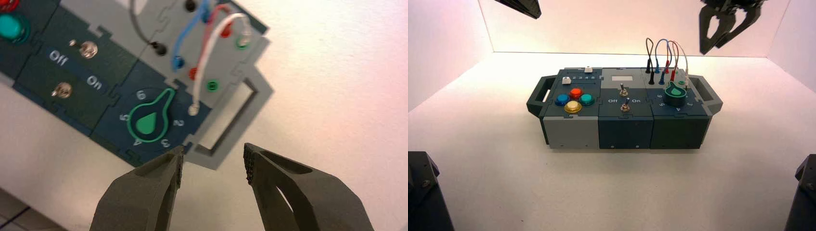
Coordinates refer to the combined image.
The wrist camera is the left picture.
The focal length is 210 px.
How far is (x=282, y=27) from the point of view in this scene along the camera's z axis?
0.996ft

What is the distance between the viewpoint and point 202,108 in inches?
9.18

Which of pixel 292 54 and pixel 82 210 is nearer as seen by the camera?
pixel 292 54

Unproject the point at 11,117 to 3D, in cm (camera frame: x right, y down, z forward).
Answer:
(-29.6, 0.2, 31.6)

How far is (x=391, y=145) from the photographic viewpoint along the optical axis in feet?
1.098

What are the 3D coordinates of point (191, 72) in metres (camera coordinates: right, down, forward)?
(-0.010, -0.049, 0.225)

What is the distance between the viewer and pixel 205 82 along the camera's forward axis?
0.751ft

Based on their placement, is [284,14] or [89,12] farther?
[284,14]

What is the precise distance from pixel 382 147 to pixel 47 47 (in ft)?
1.627

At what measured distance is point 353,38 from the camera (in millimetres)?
308

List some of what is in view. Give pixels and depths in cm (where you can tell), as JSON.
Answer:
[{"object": "knob", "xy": [150, 121], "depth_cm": 21.3}, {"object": "white wire", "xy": [205, 52]}]

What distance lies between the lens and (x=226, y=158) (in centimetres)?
33.3

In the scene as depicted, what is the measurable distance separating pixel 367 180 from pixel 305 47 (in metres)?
0.248

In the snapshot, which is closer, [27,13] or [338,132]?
[27,13]

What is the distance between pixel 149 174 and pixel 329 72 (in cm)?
33.0

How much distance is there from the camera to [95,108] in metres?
0.230

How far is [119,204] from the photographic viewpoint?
0.228 ft

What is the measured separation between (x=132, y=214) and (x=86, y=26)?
22.1 centimetres
